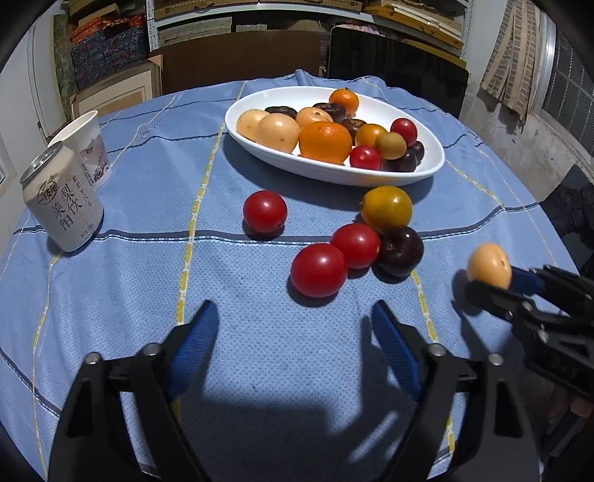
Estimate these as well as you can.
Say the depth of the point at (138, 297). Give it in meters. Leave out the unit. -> 0.124
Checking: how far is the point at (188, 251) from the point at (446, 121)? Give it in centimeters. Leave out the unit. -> 51.3
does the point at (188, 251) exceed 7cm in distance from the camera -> Yes
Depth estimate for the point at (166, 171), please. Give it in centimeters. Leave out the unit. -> 20.2
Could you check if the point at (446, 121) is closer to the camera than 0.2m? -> No
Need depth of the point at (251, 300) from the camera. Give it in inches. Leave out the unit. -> 5.1
